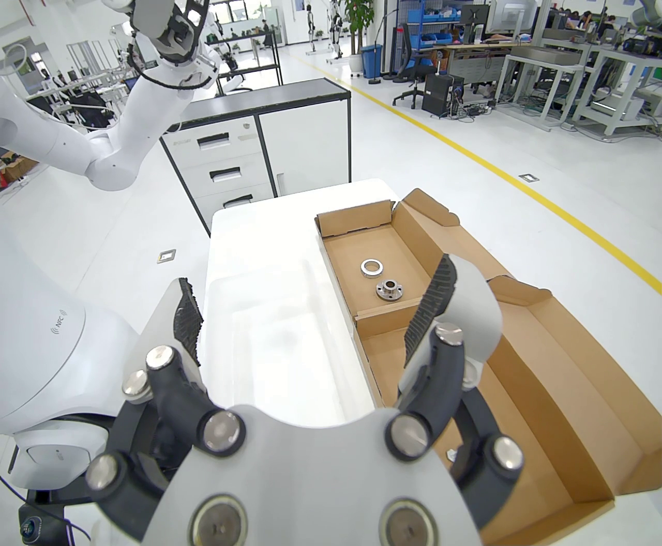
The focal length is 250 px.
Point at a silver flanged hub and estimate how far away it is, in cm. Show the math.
Location: (389, 290)
Opposite edges: (376, 290), (402, 290)
Size in pixels = 402 - 376 = 26 px
Real size: about 5.6 cm
Depth = focal length * real size / size in pixels = 250 * 5.6 / 26 = 53.8 cm
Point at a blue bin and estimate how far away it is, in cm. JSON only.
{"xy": [371, 56], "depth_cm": 442.8}
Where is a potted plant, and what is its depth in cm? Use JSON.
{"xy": [359, 14], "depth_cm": 437.6}
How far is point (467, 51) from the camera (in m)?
3.027
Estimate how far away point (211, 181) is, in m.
1.064
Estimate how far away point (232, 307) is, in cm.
54.4
